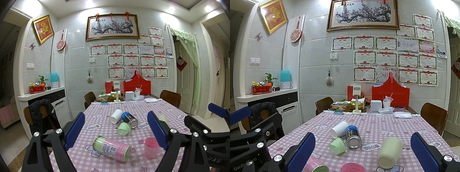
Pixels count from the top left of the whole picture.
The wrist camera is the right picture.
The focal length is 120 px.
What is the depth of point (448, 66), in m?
1.258
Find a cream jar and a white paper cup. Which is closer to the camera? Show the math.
Cream jar: pixel (389, 152), depth ≈ 33.7 cm
White paper cup: pixel (339, 129), depth ≈ 55.0 cm
Comparison: 33.7 < 55.0
Closer to the camera: cream jar
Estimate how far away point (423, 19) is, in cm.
119.8
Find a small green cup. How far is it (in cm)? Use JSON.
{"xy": [338, 145], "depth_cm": 40.8}
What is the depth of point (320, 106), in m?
1.037
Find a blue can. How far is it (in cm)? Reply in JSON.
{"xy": [352, 137], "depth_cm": 45.7}
